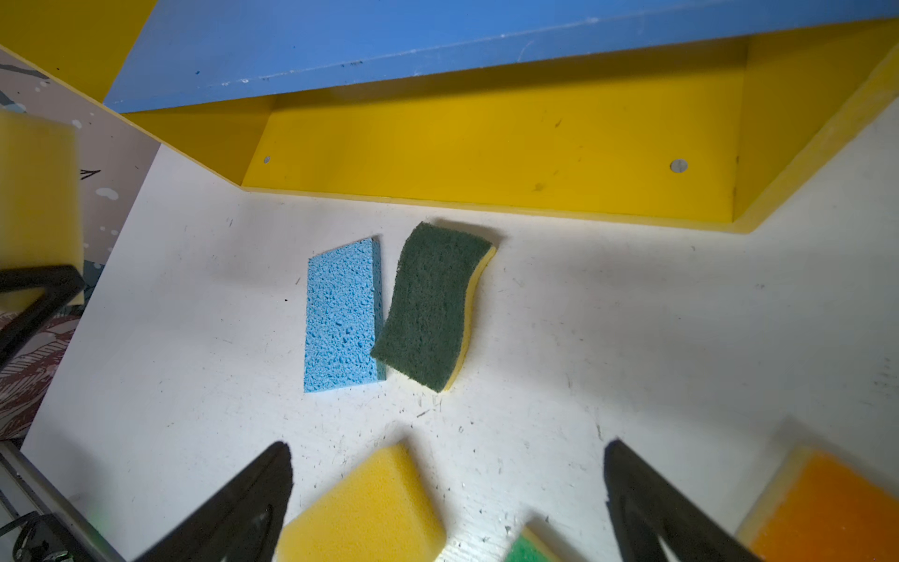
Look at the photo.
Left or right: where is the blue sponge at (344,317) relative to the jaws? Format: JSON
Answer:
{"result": "left"}
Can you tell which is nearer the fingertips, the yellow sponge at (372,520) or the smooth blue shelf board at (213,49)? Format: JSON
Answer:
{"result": "yellow sponge"}
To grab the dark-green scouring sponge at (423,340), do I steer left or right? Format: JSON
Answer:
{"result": "left"}
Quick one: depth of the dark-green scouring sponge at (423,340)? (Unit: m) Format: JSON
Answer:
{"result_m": 0.233}
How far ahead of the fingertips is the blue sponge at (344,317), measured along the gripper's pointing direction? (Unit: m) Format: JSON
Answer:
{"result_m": 0.170}
